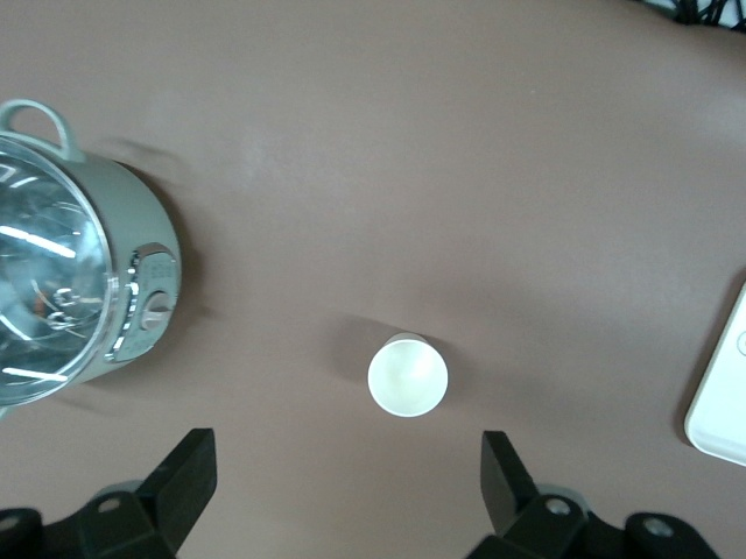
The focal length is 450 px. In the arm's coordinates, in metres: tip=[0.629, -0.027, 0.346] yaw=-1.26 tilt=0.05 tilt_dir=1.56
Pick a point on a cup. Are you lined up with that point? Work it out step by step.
Cup: at (408, 373)
Spot straight below the gripper: (381, 316)
Offset right in the image ≈ 0.027 m
Offset up in the image ≈ -0.046 m
Image right, in the arm's axes = (cos(yaw), sin(yaw)) = (cos(-1.26), sin(-1.26)) = (0.306, -0.952)
Image up, in the arm's axes = (-sin(yaw), cos(yaw)) = (0.952, 0.306)
Move = offset right × image right + offset up × image up = 0.027 × (0.306, -0.952) + (-0.046) × (0.952, 0.306) = (-0.036, -0.040) m
Target = tip + move = (0.629, -0.027) + (-0.036, -0.040) = (0.593, -0.067) m
Length of the move = √((-0.036)² + (-0.040)²) = 0.054 m
Lined up (within 0.02 m)? 0.054 ≥ 0.02, so no
